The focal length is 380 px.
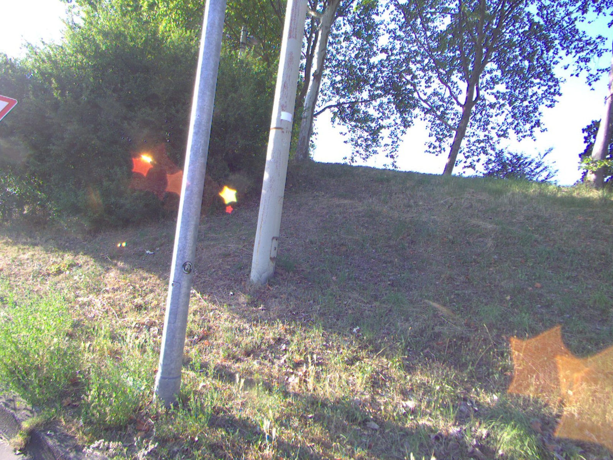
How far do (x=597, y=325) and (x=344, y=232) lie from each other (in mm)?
4366

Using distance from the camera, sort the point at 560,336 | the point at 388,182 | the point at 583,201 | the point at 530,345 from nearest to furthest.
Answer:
the point at 530,345 < the point at 560,336 < the point at 583,201 < the point at 388,182

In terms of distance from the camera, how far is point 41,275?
20.8ft

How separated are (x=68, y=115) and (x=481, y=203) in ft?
31.9

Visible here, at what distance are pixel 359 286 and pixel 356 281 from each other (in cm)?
25

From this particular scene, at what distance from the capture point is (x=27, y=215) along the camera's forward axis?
31.0 feet

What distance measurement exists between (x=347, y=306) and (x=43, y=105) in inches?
301

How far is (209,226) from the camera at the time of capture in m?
8.48

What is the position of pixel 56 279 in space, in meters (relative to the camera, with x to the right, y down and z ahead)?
(-4.23, 0.80, 6.13)

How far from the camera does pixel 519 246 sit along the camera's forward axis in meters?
7.27

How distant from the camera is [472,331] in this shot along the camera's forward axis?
441cm

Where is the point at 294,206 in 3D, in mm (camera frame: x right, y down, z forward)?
(-328, -603, 9951)

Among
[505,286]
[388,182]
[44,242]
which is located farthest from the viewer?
[388,182]

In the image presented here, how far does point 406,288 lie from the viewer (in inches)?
225

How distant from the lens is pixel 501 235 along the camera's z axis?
7.69m

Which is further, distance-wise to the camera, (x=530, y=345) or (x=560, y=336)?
(x=560, y=336)

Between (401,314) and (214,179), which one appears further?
(214,179)

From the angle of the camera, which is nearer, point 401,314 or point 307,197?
point 401,314

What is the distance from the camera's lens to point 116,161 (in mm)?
8715

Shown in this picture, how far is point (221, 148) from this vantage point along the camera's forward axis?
390 inches

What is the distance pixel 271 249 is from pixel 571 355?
12.2ft

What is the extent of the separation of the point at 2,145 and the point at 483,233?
10729 mm

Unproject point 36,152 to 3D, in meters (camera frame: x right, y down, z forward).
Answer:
(-6.27, -1.73, 8.47)
